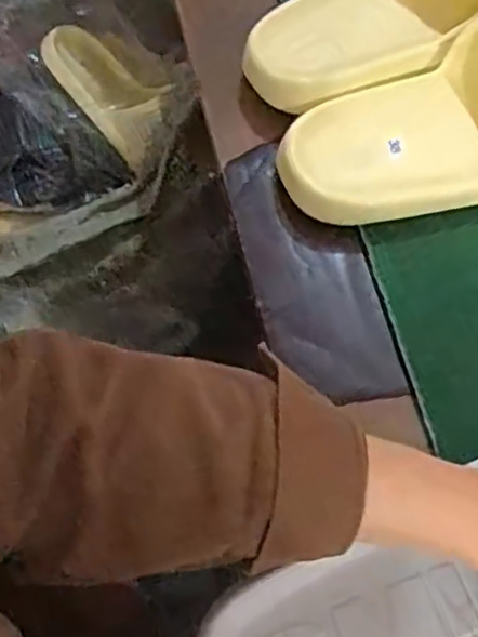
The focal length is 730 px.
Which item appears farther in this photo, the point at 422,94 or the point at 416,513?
the point at 422,94

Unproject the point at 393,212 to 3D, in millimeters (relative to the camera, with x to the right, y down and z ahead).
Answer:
(92, -64, 438)

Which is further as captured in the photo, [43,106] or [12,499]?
[43,106]

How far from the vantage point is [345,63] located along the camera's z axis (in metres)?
0.456

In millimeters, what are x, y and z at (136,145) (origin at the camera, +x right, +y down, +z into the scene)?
(-115, -195, 821)

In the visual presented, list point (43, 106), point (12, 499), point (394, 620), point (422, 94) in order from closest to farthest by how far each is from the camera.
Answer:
1. point (12, 499)
2. point (394, 620)
3. point (422, 94)
4. point (43, 106)

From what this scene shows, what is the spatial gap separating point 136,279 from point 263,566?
0.414m

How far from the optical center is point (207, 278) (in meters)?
0.721

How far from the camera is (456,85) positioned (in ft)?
1.520

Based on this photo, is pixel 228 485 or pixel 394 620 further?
pixel 394 620

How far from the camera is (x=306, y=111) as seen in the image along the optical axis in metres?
0.447

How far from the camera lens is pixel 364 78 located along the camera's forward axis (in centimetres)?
45.6

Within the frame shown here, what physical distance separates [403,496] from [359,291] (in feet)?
0.520

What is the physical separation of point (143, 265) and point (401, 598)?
1.404 feet

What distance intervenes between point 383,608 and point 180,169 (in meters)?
0.438

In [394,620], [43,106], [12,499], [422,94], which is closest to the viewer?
[12,499]

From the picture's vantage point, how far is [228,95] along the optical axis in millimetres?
657

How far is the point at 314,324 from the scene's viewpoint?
0.423 m

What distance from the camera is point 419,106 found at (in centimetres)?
45.2

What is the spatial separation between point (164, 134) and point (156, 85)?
147 mm

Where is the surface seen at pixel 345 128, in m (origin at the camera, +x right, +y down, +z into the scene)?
(0.065, -0.116, 0.446)

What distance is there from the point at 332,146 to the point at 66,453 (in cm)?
25.4

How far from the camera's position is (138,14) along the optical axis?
0.956m
